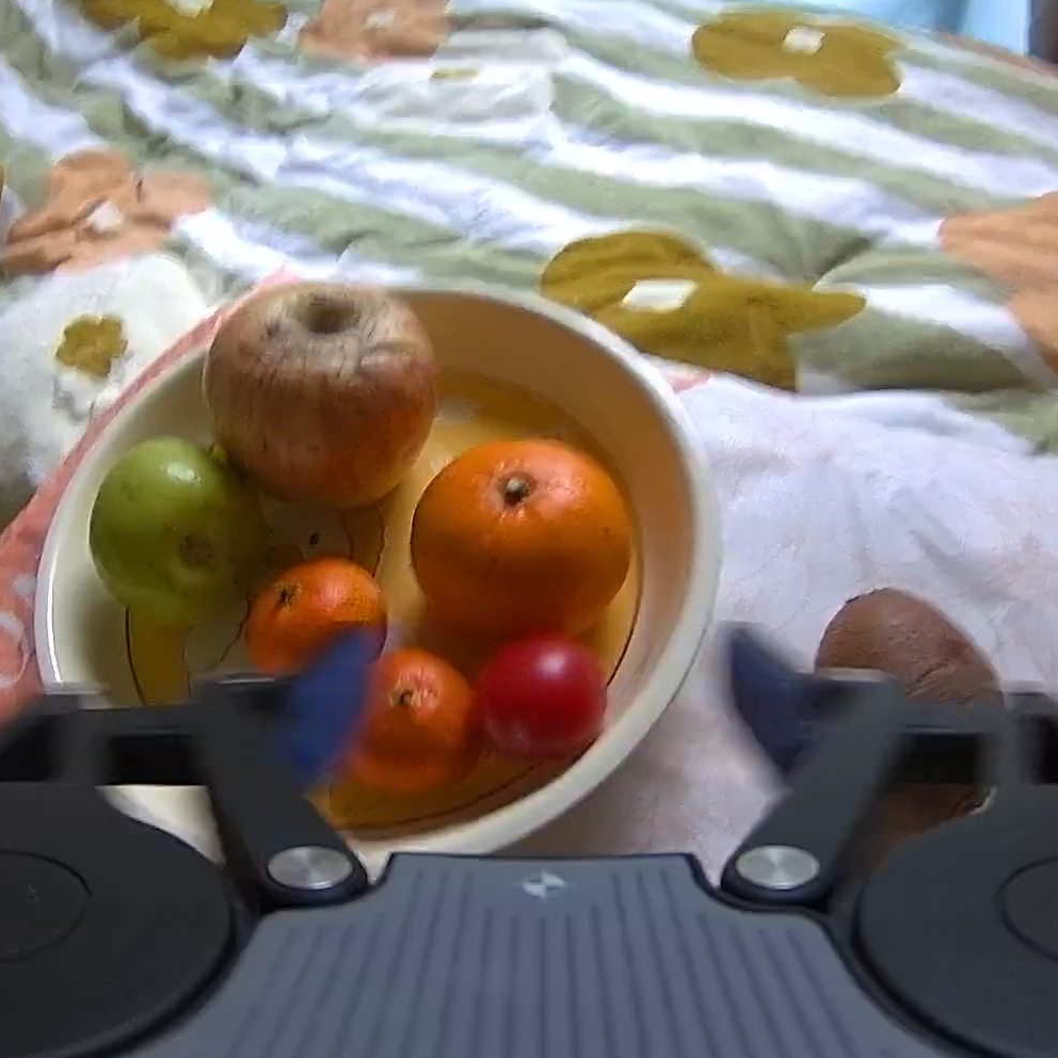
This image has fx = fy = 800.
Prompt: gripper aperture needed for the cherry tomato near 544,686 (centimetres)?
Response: 3.1

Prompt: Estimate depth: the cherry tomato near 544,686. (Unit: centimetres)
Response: 17.5

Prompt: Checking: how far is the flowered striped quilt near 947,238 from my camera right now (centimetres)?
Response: 63.1

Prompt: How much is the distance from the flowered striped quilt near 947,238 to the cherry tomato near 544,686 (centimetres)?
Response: 63.4

